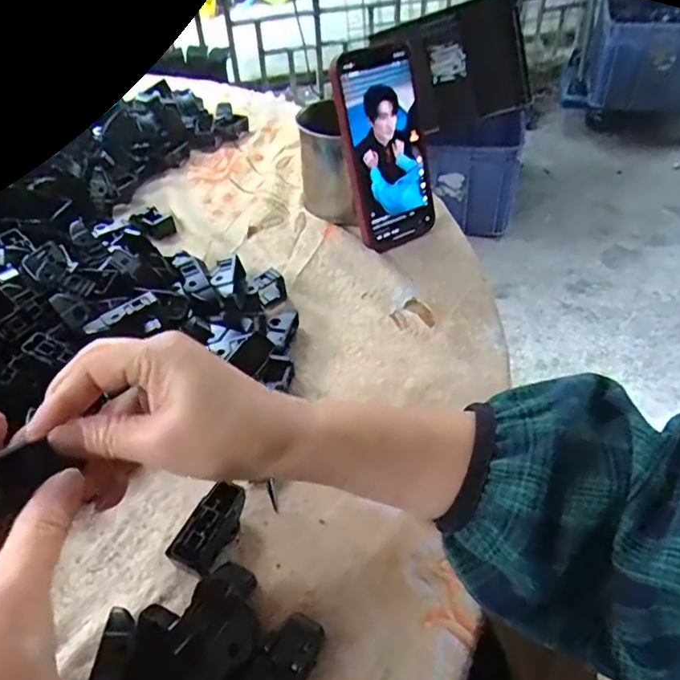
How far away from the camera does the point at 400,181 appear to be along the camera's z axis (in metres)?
0.505

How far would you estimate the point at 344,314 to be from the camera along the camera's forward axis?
0.451 meters

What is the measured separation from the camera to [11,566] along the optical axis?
0.205 metres

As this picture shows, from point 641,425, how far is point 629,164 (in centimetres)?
245.8

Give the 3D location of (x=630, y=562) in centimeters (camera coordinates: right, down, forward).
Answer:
(13.5, 10.3, 26.5)

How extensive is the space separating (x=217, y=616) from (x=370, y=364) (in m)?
0.195

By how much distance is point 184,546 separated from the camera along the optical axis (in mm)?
297

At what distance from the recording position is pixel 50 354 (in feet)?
1.159

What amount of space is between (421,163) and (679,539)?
1.194ft

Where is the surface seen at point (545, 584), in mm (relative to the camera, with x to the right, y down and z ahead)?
(96, 114, 266)

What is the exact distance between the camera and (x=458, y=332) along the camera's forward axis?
1.410 ft

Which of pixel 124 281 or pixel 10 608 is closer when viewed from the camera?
pixel 10 608

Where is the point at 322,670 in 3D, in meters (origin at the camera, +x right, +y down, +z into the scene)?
(-0.008, 0.155, 0.267)

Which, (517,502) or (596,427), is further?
(596,427)

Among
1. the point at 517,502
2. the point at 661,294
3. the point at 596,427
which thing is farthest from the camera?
the point at 661,294

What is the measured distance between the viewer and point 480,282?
48.4 centimetres

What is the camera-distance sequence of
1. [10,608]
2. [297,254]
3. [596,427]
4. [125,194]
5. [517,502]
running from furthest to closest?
[125,194] → [297,254] → [596,427] → [517,502] → [10,608]

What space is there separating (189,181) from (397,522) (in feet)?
1.505

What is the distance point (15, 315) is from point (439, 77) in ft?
5.259

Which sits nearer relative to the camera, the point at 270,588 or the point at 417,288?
the point at 270,588

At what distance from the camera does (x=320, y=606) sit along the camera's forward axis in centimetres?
28.9

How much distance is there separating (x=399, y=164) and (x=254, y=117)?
0.327 m

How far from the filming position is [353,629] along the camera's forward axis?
279 millimetres
